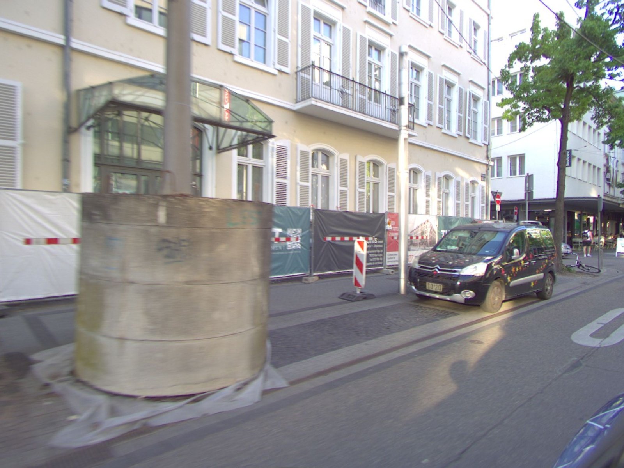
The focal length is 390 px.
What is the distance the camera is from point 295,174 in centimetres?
1132

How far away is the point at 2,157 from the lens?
650 centimetres

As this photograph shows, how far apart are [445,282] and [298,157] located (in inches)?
221

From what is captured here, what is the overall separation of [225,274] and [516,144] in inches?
1279

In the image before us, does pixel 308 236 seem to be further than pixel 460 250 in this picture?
Yes

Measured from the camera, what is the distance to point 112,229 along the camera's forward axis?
11.5 feet

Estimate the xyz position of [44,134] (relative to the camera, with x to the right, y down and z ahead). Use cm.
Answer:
(-502, -179, 695)

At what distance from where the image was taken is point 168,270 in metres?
3.49

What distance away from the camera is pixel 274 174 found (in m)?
10.7

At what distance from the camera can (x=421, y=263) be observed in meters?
8.40

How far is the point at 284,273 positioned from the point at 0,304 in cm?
595

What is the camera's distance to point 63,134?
280 inches

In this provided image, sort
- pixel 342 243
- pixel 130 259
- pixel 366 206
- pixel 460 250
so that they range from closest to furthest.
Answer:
pixel 130 259 → pixel 460 250 → pixel 342 243 → pixel 366 206

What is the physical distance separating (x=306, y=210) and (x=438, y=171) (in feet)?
28.2

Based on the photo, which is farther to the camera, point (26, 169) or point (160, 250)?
point (26, 169)

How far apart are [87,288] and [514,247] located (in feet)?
25.8

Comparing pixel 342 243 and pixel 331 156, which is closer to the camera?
pixel 342 243

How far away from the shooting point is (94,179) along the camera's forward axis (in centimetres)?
779

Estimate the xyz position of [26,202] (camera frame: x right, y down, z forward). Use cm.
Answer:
(-476, -50, 617)

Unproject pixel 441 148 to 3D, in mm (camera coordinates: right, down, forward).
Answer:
(5551, -3540, 17055)

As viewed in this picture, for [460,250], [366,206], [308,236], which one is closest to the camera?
[460,250]

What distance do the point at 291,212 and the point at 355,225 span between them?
2573 millimetres

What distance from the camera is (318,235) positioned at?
10.9 metres
